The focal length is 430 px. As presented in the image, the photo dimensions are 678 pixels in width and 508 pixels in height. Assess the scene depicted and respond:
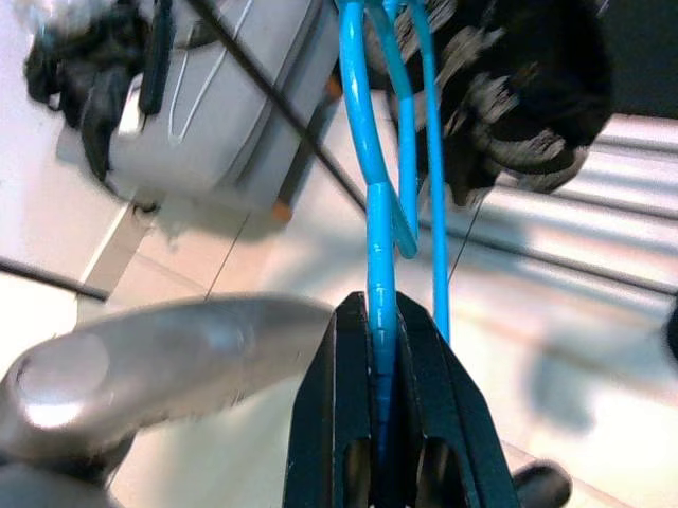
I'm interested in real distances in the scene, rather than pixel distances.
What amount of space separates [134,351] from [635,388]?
0.720 m

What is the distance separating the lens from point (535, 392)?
71.8 cm

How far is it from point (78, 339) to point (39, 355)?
0.084ft

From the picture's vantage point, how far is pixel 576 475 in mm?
660

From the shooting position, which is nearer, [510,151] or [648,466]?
[510,151]

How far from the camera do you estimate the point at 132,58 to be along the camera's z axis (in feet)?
2.825

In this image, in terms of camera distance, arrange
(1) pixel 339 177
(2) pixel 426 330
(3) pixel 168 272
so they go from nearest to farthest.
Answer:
(2) pixel 426 330
(1) pixel 339 177
(3) pixel 168 272

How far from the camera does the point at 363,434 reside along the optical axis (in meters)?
0.064

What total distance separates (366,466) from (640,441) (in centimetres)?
77.8

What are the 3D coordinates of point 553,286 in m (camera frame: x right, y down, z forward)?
(0.389, 0.068, 0.760)

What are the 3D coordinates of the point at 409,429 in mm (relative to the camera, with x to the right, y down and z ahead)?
(12, 30, 71)

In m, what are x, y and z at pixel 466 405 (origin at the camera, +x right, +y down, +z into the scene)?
(0.022, 0.026, 0.071)

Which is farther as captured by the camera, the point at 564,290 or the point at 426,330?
the point at 564,290

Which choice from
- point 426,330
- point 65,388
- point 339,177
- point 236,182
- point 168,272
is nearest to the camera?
point 426,330

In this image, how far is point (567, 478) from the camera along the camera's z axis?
2.164 ft

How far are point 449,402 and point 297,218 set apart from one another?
101.8cm

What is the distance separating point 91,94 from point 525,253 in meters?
0.909

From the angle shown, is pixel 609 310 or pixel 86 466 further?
pixel 609 310

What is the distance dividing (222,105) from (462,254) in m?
0.545

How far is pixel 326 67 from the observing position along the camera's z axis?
0.901m

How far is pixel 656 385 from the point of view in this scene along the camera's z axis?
652 mm

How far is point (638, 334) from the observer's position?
681mm

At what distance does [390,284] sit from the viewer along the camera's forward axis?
90mm
